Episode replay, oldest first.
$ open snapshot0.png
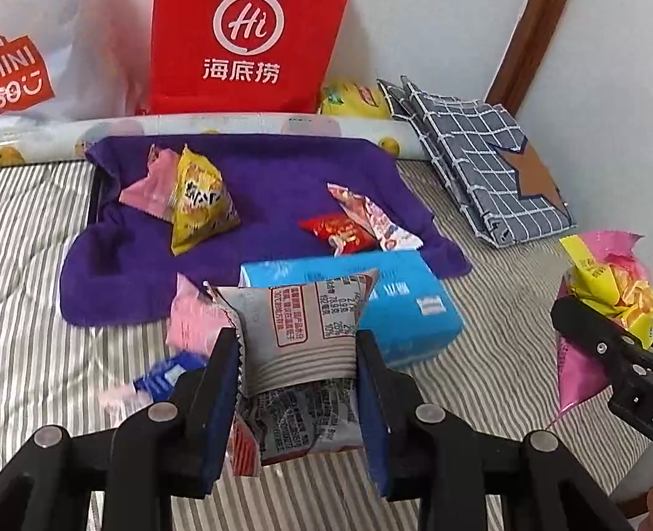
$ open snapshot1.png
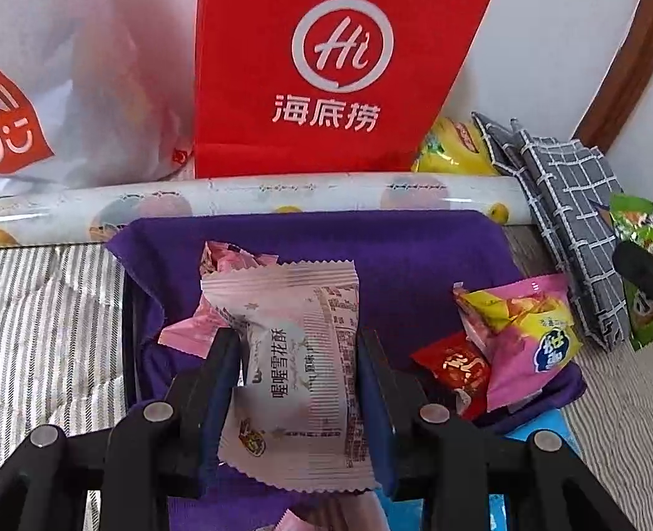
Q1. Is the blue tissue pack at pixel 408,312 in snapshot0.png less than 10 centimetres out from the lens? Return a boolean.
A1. false

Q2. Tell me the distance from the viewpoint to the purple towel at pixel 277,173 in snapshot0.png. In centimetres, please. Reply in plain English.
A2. Depth: 43.2 centimetres.

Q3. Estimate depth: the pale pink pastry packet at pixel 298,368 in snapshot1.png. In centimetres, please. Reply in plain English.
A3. Close to 10.2 centimetres.

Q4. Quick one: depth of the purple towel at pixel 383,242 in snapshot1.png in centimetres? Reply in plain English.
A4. Maybe 34.4 centimetres.

